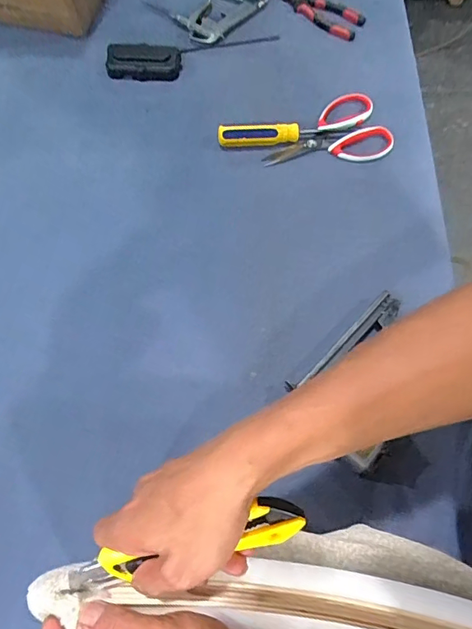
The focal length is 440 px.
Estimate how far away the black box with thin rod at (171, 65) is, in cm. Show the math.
Opposite edges: (106, 49), (277, 40)
Real span parallel to the image plane ≈ 25.9 cm
Apparent span = √((277 - 106)² + (49 - 40)²) = 171 px
Depth = focal length · real span / apparent span = 440 · 25.9 / 171 = 66.6 cm
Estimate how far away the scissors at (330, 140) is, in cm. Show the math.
Opposite edges: (263, 158), (388, 155)
Real span parallel to the image plane ≈ 18.2 cm
Apparent span = √((388 - 263)² + (158 - 155)²) = 125 px
Depth = focal length · real span / apparent span = 440 · 18.2 / 125 = 64.1 cm
